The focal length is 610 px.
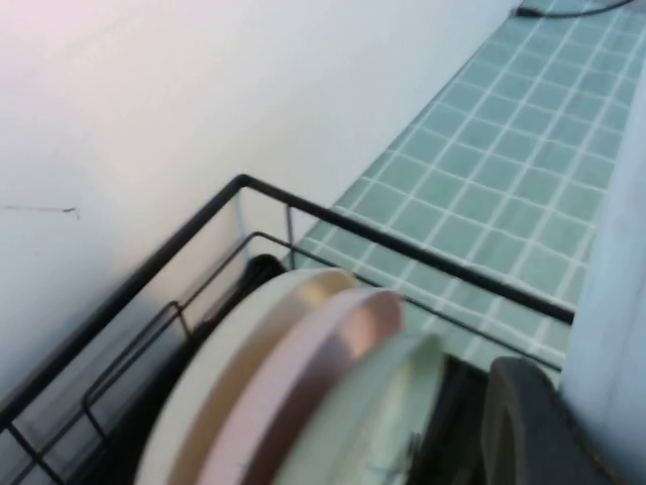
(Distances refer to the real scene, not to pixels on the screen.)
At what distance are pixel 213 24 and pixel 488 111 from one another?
0.48 metres

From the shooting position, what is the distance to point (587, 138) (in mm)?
733

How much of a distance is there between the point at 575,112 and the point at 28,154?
0.67 metres

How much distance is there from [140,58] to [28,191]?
0.10 m

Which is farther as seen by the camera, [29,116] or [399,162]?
[399,162]

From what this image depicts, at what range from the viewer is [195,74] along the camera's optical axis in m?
0.39

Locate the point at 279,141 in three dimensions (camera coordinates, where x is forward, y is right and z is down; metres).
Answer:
(0.498, -0.038, -0.086)

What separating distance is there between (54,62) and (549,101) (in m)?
0.65

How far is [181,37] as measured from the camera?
0.36 metres

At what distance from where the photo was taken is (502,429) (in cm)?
10.2

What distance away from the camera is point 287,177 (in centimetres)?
53.0

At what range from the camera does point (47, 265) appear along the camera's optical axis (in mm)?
347

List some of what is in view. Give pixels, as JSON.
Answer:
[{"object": "plate", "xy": [616, 304]}]

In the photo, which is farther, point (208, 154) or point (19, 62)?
point (208, 154)

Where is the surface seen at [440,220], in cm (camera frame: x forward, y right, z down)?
(63.7, 11.9, -2.9)

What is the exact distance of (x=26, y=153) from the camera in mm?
307

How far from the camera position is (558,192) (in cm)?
66.5

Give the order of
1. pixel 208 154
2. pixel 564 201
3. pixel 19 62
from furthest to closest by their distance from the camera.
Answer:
pixel 564 201 → pixel 208 154 → pixel 19 62
